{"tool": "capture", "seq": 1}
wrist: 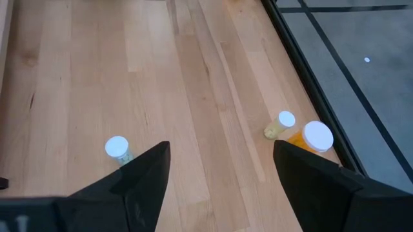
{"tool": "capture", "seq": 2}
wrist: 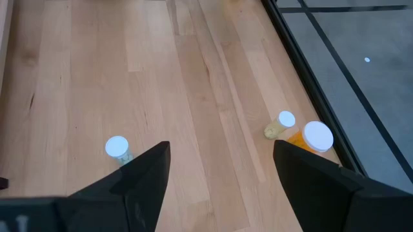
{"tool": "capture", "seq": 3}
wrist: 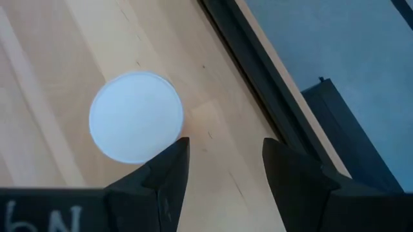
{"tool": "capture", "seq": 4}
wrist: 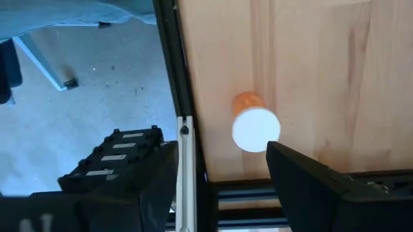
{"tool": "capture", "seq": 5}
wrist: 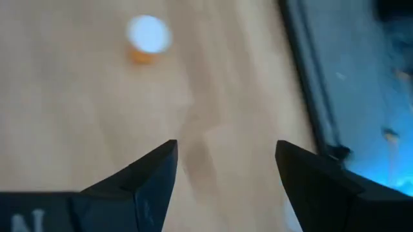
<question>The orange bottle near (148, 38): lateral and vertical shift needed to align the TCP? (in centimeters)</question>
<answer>8.2 cm to the left, then 5.3 cm up</answer>
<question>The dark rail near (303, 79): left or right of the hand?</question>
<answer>right</answer>
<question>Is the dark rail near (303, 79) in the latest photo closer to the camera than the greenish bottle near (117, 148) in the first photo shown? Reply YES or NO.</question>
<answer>NO</answer>
